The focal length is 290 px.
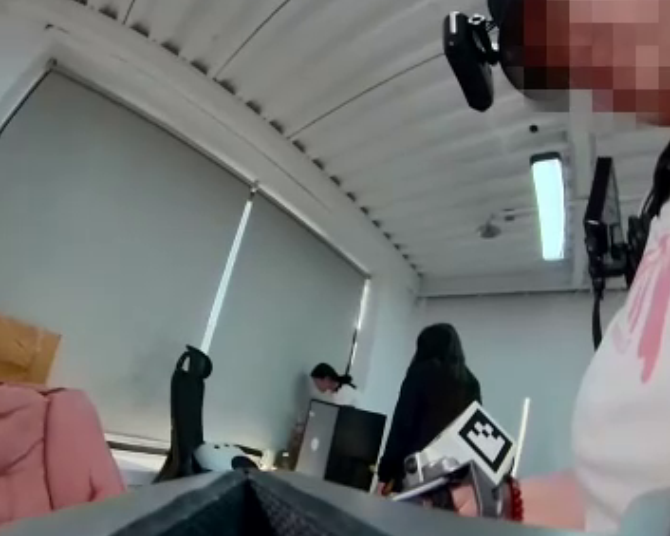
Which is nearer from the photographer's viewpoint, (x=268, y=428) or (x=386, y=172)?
(x=268, y=428)

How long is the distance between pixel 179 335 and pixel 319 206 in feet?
5.310

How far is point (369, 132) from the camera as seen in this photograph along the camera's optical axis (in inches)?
83.38

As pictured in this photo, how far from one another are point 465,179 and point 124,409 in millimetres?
2883

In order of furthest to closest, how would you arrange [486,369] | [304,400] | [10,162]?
[486,369] → [304,400] → [10,162]

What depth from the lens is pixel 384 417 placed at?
5.649ft

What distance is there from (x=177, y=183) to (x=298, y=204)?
1.042 metres

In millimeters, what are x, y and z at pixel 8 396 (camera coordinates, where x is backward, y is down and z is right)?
(-316, 248, -690)

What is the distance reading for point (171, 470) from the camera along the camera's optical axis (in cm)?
87.1

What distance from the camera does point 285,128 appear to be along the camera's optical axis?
2.147 metres

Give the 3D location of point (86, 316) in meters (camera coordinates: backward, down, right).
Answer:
(-1.111, 0.200, -1.266)

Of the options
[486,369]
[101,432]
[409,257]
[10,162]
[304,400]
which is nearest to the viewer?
[101,432]

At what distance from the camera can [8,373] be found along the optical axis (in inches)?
24.01

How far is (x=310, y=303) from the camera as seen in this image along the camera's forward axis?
8.425ft

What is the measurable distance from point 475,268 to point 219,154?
119.04 inches

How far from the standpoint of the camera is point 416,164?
7.628 ft

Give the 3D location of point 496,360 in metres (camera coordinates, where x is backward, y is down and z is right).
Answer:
(-3.120, 0.926, 1.841)

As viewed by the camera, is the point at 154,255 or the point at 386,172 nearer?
the point at 154,255

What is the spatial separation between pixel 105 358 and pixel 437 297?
3773 millimetres

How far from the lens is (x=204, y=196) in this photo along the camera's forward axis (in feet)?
6.125

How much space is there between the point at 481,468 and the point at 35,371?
145.5 centimetres

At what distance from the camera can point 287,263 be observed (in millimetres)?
2412
